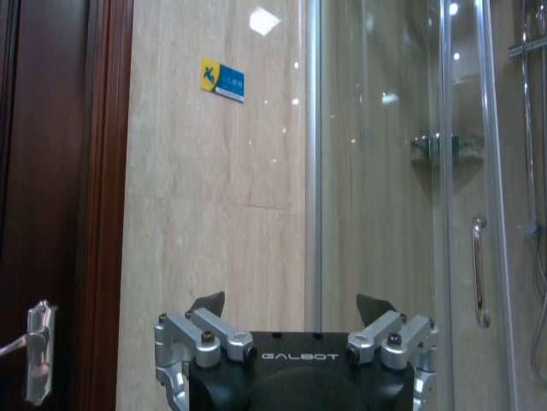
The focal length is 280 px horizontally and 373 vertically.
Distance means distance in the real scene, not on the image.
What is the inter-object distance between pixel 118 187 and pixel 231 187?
0.25 meters

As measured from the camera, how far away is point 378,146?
69.6cm

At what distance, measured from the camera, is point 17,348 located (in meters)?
0.49

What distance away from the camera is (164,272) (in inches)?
23.59

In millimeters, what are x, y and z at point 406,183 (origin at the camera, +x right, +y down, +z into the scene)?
(293, -40, 632)

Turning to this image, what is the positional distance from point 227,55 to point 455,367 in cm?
73.8

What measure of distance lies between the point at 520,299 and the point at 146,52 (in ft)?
4.76

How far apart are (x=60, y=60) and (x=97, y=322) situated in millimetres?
413

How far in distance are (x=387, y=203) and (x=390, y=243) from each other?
7.2cm

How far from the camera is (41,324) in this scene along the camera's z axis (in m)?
0.53

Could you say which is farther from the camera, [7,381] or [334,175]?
[334,175]

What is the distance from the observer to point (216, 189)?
0.68 m

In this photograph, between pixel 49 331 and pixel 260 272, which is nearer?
pixel 49 331

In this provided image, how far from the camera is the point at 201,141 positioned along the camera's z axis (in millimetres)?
669

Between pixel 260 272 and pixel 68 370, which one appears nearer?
pixel 68 370

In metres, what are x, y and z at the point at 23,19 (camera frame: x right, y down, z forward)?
(-0.518, -0.285, 0.564)

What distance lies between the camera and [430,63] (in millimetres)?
614

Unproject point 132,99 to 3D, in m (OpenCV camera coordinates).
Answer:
(-0.310, -0.171, 0.590)

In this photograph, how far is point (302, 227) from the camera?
0.83m

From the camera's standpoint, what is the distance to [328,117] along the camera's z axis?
2.733ft

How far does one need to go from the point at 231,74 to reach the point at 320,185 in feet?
1.12
